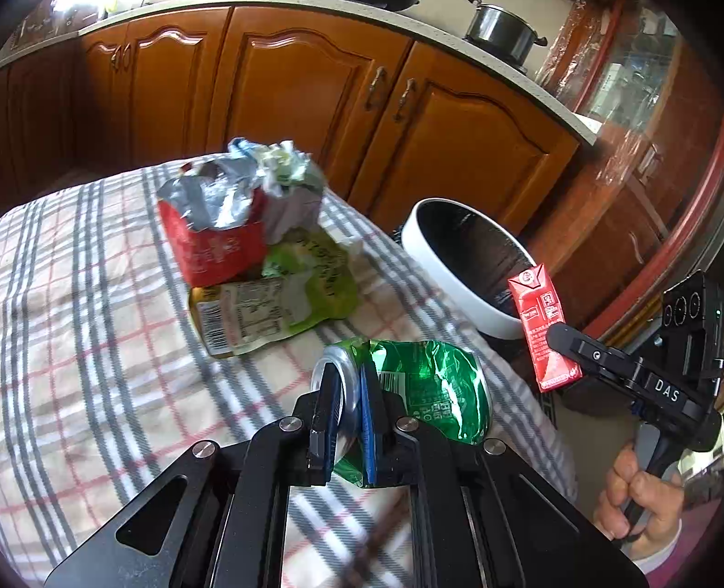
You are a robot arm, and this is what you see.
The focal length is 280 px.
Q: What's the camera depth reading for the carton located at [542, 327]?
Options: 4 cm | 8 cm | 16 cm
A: 16 cm
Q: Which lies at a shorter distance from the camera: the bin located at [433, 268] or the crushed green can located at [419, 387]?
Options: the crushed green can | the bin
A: the crushed green can
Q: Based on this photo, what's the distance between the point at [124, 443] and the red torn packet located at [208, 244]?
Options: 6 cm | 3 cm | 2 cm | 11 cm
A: 11 cm
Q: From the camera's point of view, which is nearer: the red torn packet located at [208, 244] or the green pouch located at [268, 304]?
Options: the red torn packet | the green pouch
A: the red torn packet
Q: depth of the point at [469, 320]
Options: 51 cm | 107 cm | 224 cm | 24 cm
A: 24 cm
